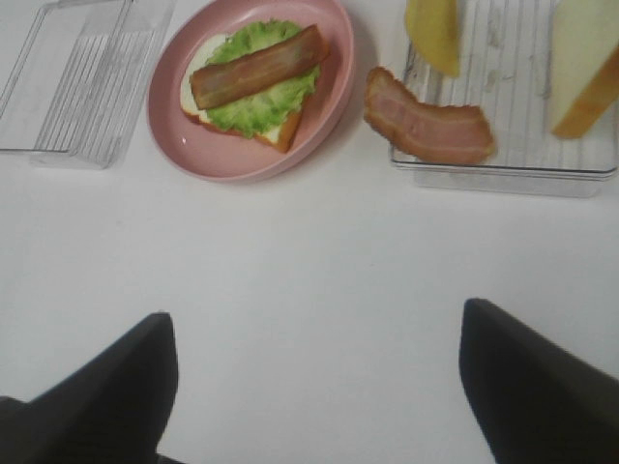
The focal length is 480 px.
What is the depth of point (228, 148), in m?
0.434
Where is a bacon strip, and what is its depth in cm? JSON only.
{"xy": [218, 84], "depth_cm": 42.9}
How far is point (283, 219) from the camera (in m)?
0.394
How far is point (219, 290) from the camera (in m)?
0.393
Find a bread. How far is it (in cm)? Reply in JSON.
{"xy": [585, 24], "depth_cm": 29.3}
